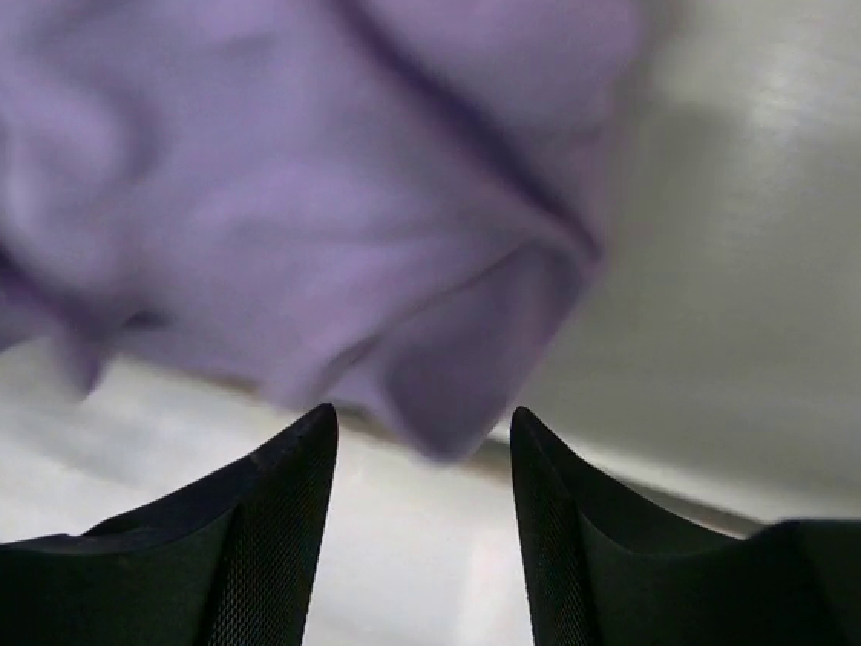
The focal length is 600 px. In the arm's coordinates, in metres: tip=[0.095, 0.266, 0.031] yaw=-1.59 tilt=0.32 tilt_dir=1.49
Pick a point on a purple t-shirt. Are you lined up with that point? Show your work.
Purple t-shirt: pixel (314, 189)
Going straight down, the gripper lands at: (437, 382)
Error right in the image ≈ -0.026 m
Error up in the image ≈ 0.054 m
Image right, in the arm's axes = (cos(yaw), sin(yaw)) = (cos(-1.59), sin(-1.59)) = (-0.019, -1.000)
Image up, in the arm's axes = (-sin(yaw), cos(yaw)) = (1.000, -0.019)
Move = error right * image right + error up * image up = -0.026 * (-0.019, -1.000) + 0.054 * (1.000, -0.019) = (0.054, 0.025) m
Goal = tip + move = (0.095, 0.266) + (0.054, 0.025) = (0.149, 0.291) m
Length of the move = sqrt(0.054^2 + 0.025^2) = 0.060 m
Lined up (within 0.02 m)? 0.060 >= 0.02, so no
